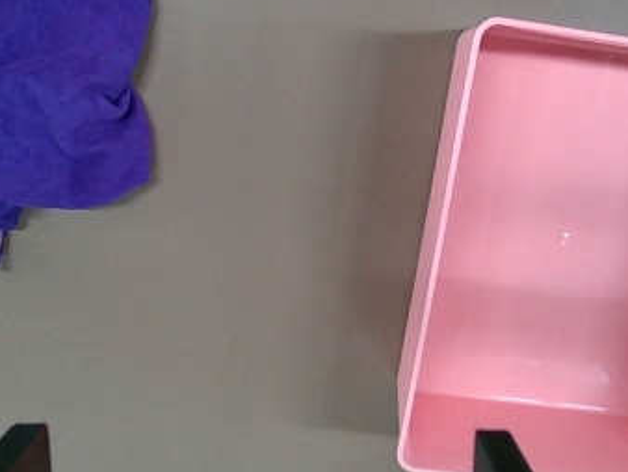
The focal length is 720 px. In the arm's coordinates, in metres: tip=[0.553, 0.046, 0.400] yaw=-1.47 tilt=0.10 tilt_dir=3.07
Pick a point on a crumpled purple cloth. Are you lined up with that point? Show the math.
Crumpled purple cloth: at (39, 108)
Going straight down, the gripper lands at: (305, 148)
Gap right in the image ≈ -0.191 m
Gap up in the image ≈ 0.037 m
Image right, in the arm's axes = (cos(yaw), sin(yaw)) = (cos(-1.47), sin(-1.47)) = (0.101, -0.995)
Image up, in the arm's axes = (-sin(yaw), cos(yaw)) = (0.995, 0.101)
Move = gap right × image right + gap up × image up = -0.191 × (0.101, -0.995) + 0.037 × (0.995, 0.101) = (0.018, 0.194) m
New position = tip + move = (0.553, 0.046) + (0.018, 0.194) = (0.571, 0.240) m
Distance to move = √(0.018² + 0.194²) = 0.195 m
Lined up (within 0.02 m)? 0.195 ≥ 0.02, so no
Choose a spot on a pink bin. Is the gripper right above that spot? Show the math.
Pink bin: at (433, 236)
Going straight down, the gripper lands at: (305, 148)
Gap right in the image ≈ 0.089 m
Gap up in the image ≈ -0.049 m
Image right, in the arm's axes = (cos(yaw), sin(yaw)) = (cos(-1.47), sin(-1.47)) = (0.101, -0.995)
Image up, in the arm's axes = (-sin(yaw), cos(yaw)) = (0.995, 0.101)
Move = gap right × image right + gap up × image up = 0.089 × (0.101, -0.995) + (-0.049) × (0.995, 0.101) = (-0.040, -0.094) m
New position = tip + move = (0.553, 0.046) + (-0.040, -0.094) = (0.513, -0.048) m
Distance to move = √((-0.040)² + (-0.094)²) = 0.102 m
Lined up (within 0.02 m)? 0.102 ≥ 0.02, so no
